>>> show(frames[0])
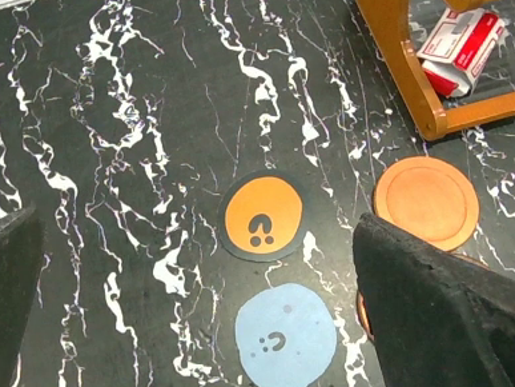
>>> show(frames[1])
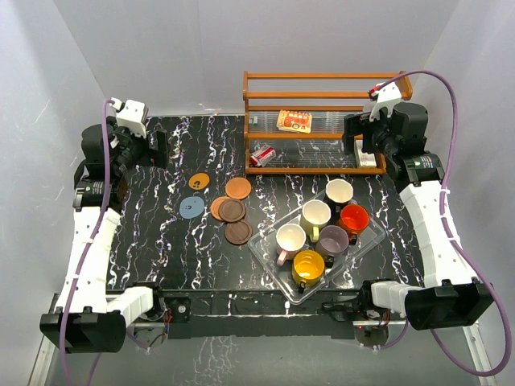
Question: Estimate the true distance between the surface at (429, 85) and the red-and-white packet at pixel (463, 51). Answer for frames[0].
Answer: 5.2 centimetres

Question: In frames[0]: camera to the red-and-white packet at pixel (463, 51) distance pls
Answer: 49.4 centimetres

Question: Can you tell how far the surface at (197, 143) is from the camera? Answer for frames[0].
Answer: 50.3 centimetres

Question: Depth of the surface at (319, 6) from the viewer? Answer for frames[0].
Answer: 55.9 centimetres

